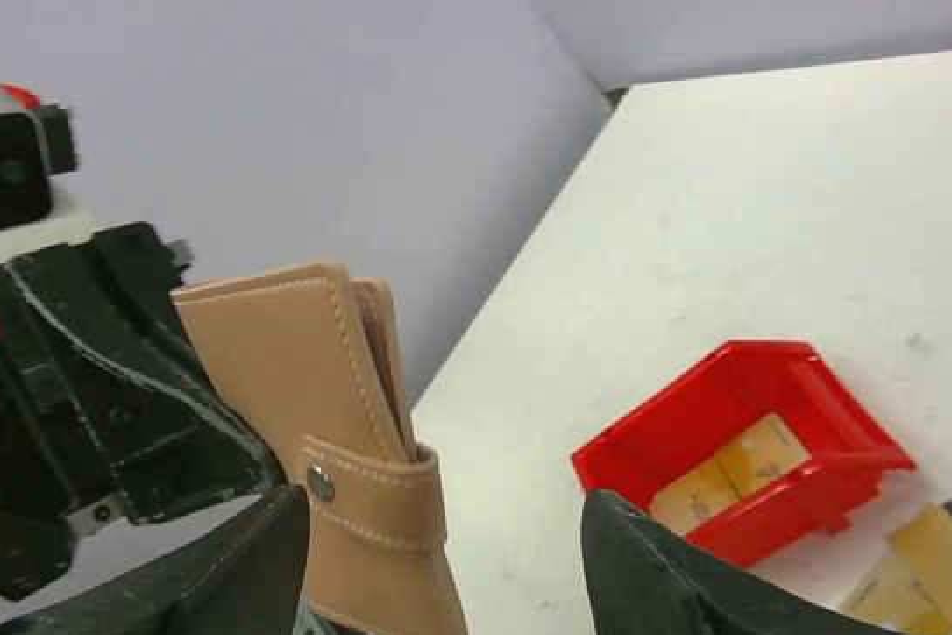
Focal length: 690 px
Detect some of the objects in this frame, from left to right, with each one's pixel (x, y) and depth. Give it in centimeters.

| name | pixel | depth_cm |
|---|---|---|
| yellow box | [696, 497] | 50.3 |
| red plastic bin | [740, 383] | 48.2 |
| yellow box | [768, 449] | 48.9 |

